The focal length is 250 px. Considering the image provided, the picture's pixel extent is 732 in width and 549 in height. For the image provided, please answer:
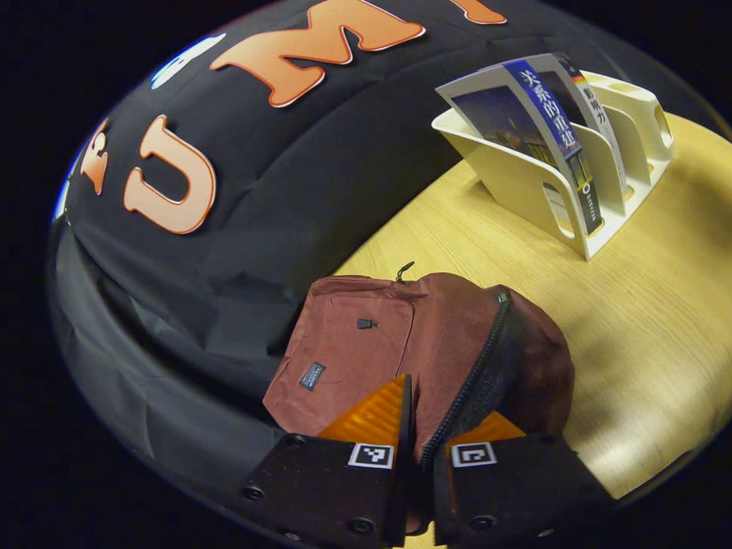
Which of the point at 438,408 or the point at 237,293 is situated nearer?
the point at 438,408

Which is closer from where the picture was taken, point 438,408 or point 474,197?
point 438,408

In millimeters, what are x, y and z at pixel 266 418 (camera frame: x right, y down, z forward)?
(-352, 516, 617)

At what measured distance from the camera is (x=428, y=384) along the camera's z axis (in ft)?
0.361

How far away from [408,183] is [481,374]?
1.735 ft

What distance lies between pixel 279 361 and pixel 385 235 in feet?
1.596

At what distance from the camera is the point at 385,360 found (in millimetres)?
274

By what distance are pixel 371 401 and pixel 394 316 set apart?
199 mm

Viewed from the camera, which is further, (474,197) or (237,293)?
(237,293)

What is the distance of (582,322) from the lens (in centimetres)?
16.8

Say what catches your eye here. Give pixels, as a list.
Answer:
- schoolbag [412, 351]

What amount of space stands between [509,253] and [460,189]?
0.240 metres

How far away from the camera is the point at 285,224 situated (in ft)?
1.768

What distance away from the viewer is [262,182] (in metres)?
0.454

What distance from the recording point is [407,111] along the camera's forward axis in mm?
390

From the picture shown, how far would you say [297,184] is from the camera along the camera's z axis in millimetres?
471

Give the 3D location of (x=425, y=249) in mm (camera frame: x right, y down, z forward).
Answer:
(107, -52, 432)

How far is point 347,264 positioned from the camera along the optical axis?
641mm
